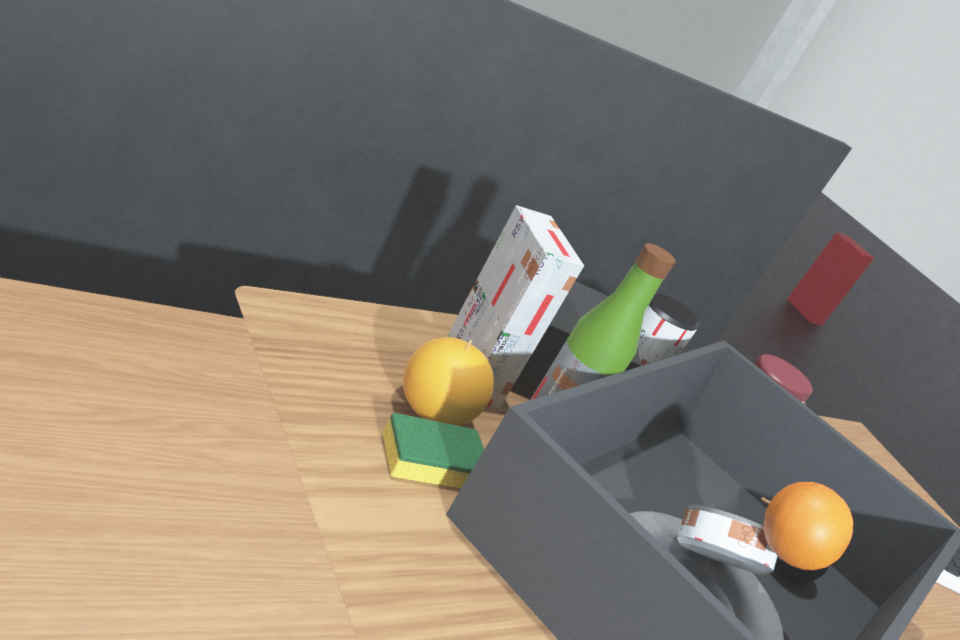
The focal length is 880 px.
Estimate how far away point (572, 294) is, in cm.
96.9
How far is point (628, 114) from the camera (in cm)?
121.9
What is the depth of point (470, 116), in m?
1.14
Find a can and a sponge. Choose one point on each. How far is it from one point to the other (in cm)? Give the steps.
Can: pixel (726, 539), depth ≈ 74.0 cm
Sponge: pixel (430, 450), depth ≈ 74.0 cm
Offset in the image plane ≈ 26.1 cm
Depth offset = 74.0 − 74.0 = 0.0 cm
Straight-line distance = √(offset in the image plane² + depth offset²) = √(26.1² + 0.0²) = 26.1 cm
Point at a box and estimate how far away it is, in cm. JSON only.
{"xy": [517, 295], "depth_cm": 81.8}
